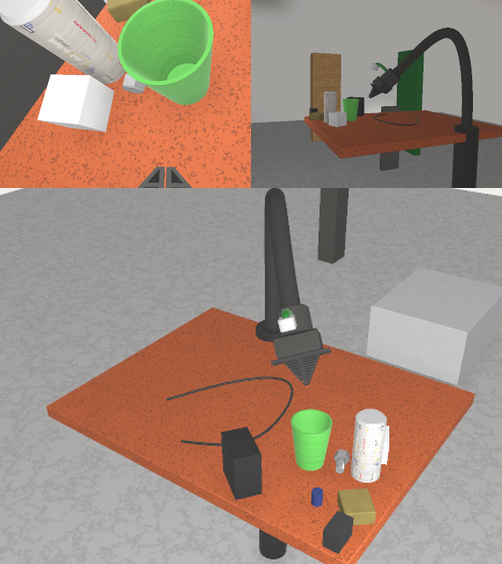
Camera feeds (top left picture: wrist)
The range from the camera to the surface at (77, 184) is 26.4 cm.
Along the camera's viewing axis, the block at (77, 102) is 23.5 cm out.
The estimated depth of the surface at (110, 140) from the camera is 26.3 cm.
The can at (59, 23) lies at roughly 18.7 cm from the camera.
